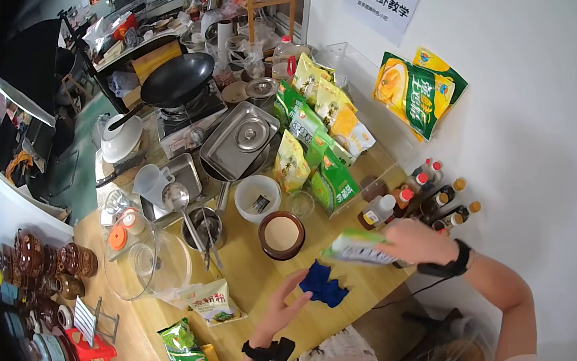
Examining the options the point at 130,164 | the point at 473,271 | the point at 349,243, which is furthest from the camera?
the point at 130,164

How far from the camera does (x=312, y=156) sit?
2.367 feet

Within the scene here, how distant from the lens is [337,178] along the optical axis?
0.632m

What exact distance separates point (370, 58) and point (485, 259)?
74.1 centimetres

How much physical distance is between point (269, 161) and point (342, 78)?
38.2 centimetres

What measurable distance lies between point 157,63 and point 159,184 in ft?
6.162

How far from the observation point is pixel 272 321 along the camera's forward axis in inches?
13.61

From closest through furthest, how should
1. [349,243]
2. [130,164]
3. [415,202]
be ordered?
[349,243] → [415,202] → [130,164]

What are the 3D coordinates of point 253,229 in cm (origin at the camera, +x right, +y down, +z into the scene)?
(-12.2, 16.4, 75.6)

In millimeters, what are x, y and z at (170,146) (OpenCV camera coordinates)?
(-466, -130, 797)

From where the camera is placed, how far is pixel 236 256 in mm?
713

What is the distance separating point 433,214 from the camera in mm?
679

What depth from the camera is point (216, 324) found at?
0.601 metres

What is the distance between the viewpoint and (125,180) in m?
0.790

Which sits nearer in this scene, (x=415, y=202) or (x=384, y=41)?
(x=384, y=41)

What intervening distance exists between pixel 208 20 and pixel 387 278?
1.715 metres

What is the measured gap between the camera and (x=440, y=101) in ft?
1.587

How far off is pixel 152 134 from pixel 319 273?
934 millimetres

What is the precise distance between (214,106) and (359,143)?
23.35 inches

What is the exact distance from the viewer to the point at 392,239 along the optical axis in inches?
12.64

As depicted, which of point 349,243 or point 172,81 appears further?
point 172,81

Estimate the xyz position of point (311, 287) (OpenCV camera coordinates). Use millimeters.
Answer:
(64, 330, 647)

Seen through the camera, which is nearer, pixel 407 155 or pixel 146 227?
pixel 146 227
